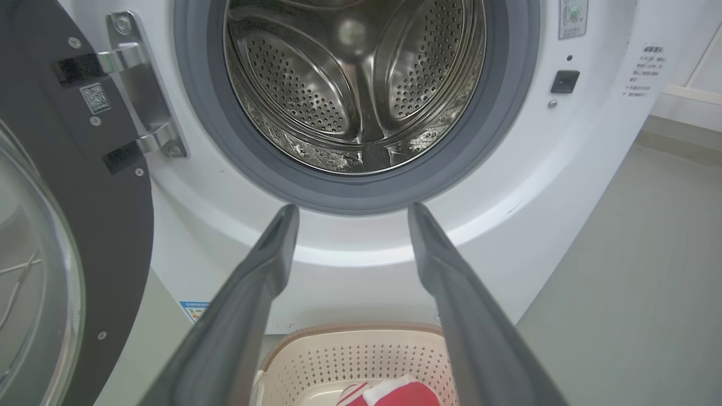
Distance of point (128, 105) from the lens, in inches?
Estimated at 11 inches.

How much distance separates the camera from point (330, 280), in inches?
It's 17 inches away.

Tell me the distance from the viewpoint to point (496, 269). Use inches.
Maybe 17 inches.

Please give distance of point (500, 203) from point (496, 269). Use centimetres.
Around 12 centimetres, point to point.

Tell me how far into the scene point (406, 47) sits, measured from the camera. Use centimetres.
Around 61 centimetres.

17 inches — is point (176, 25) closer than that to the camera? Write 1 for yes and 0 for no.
1

